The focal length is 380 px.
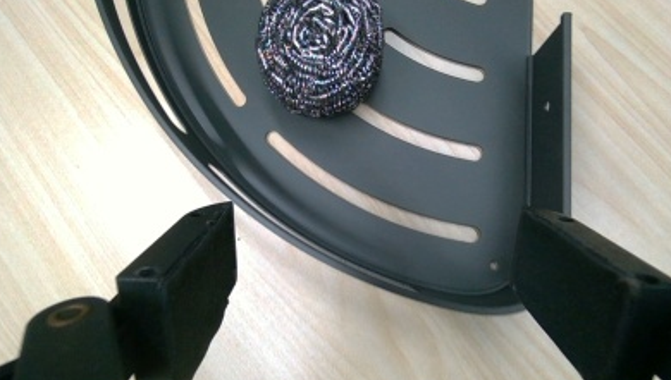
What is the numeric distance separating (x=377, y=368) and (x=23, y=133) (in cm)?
23.4

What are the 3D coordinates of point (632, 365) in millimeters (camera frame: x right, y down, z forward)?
(52, 31, 64)

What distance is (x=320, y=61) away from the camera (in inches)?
6.27

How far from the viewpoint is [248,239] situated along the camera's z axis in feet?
0.64

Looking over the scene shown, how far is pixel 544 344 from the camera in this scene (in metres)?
0.18

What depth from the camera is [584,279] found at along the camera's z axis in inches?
2.82

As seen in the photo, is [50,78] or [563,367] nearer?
[563,367]

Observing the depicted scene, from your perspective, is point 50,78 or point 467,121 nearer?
point 467,121

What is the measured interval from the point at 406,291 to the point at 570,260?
87 millimetres

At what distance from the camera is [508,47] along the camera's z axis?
0.625 ft

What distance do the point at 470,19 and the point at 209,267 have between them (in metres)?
0.18

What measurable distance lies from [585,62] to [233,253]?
196 millimetres

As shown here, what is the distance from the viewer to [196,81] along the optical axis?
0.20 meters

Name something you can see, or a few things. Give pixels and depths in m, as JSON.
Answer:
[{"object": "dark quarter-round tray", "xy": [489, 100], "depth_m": 0.189}, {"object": "steel wool ball", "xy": [332, 55], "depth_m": 0.159}]

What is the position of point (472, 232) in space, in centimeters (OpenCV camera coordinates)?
(6.8, 2.1, 18.5)

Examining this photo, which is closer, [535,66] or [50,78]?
[535,66]

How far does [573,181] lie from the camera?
18.4 centimetres

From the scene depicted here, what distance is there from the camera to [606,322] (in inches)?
2.61
